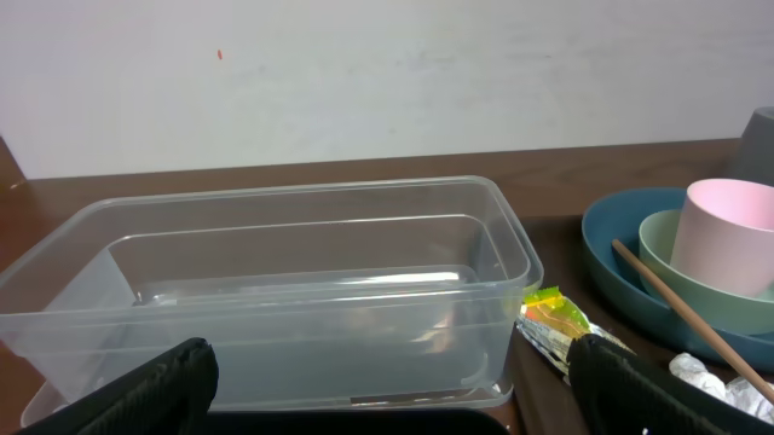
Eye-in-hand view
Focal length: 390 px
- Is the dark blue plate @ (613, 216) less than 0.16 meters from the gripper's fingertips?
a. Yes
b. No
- b. No
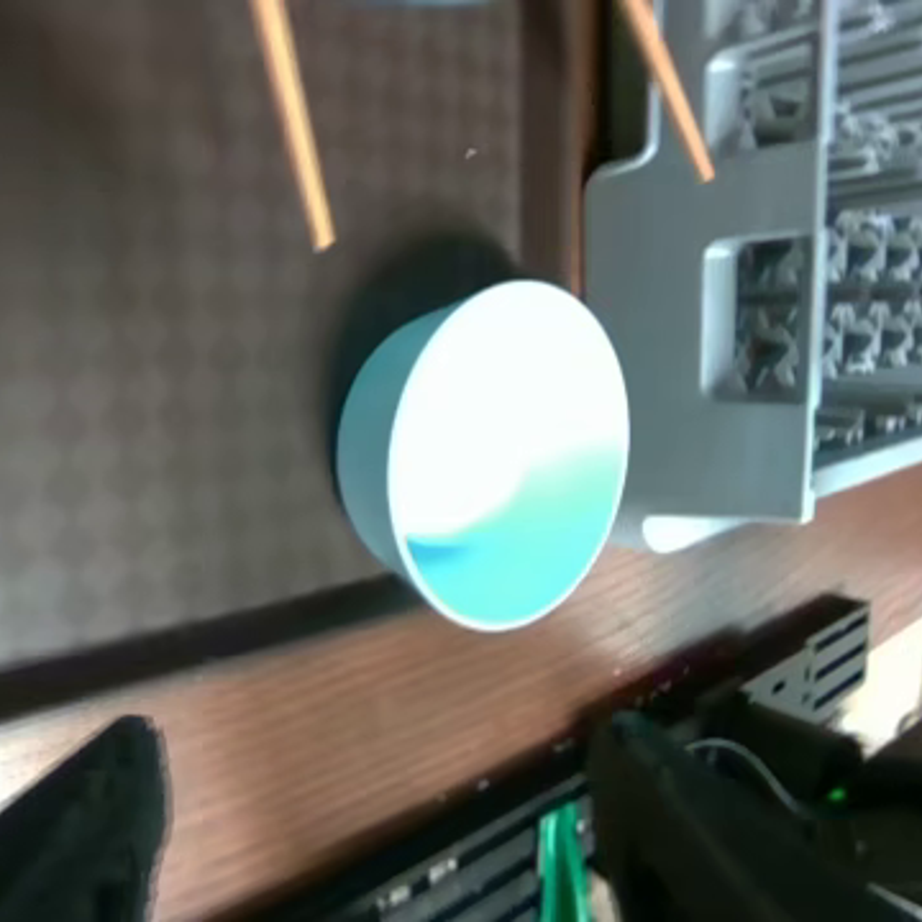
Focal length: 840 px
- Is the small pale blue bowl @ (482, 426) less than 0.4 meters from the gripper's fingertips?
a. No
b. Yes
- b. Yes
